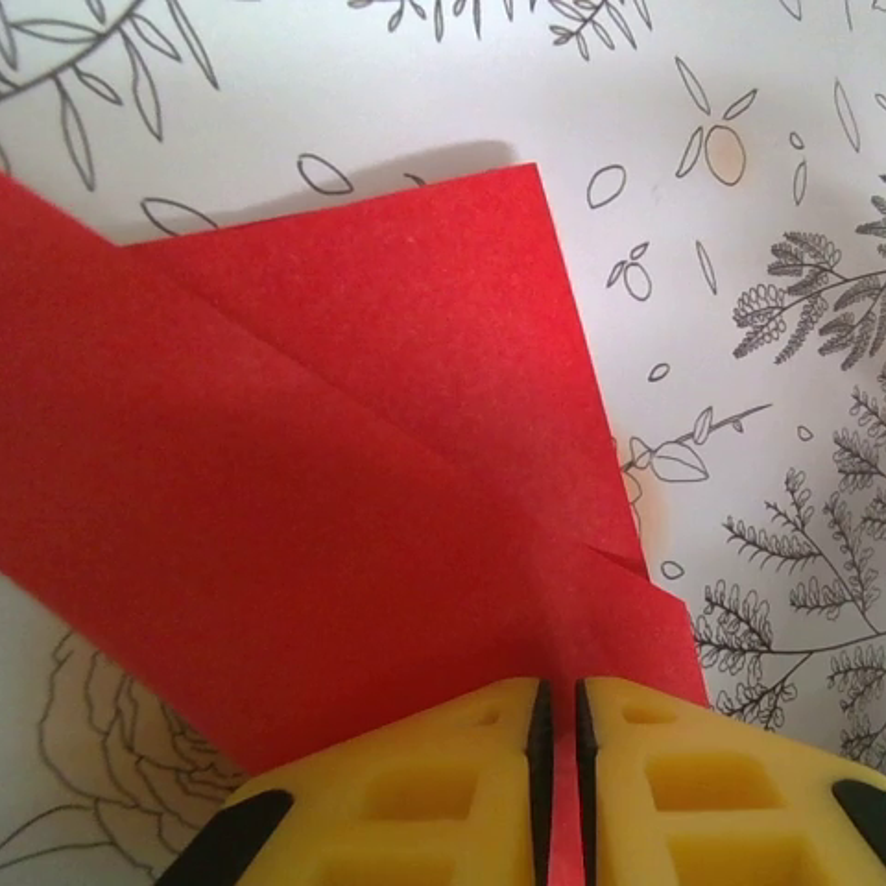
From the tips of the fingers, how far is it to the paper plane at <323, 480>? 43 millimeters
